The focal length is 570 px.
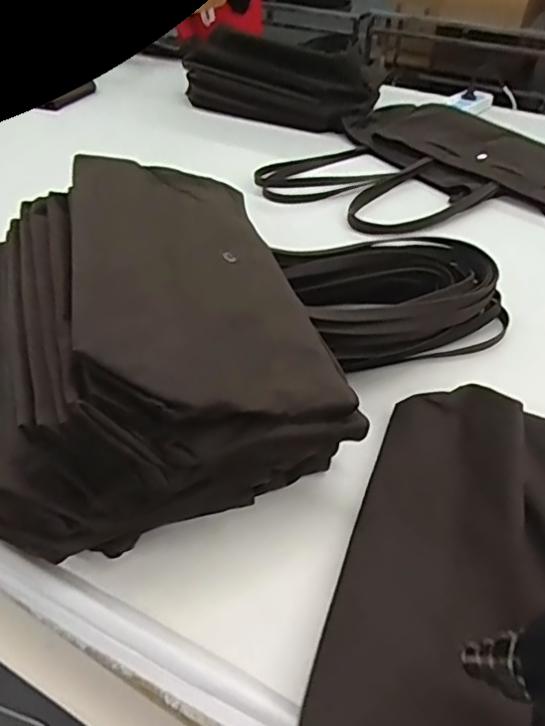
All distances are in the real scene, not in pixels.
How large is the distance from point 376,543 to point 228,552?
12.2 centimetres

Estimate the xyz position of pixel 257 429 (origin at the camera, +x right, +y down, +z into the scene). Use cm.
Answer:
(-1.1, 4.9, 42.0)

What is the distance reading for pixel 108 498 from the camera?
0.410 metres

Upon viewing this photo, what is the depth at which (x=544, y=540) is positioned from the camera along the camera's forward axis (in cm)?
45.3

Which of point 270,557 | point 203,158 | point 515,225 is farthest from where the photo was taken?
point 203,158

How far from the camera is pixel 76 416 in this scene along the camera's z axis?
39.9cm

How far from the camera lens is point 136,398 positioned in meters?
0.396

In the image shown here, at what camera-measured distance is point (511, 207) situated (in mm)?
920

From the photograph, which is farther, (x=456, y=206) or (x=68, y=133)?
(x=68, y=133)

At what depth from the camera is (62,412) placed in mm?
405

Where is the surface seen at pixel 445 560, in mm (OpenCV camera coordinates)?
(130, 149, 427)

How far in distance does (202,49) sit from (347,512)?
3.478ft

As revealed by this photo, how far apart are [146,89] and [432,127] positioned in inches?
25.58

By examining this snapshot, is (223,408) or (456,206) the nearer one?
(223,408)

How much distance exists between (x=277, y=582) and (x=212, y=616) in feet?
0.181

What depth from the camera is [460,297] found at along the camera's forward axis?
607 millimetres

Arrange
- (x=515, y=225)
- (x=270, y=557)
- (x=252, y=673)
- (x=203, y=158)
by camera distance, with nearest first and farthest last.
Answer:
(x=252, y=673), (x=270, y=557), (x=515, y=225), (x=203, y=158)

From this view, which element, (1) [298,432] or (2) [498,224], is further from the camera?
(2) [498,224]

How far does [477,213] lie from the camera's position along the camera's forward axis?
92.1 cm

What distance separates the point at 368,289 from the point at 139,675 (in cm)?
47.4

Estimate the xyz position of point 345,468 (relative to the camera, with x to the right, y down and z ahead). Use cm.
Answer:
(6.7, 9.8, 52.2)

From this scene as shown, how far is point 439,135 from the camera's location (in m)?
1.045

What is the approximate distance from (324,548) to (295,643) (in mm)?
76
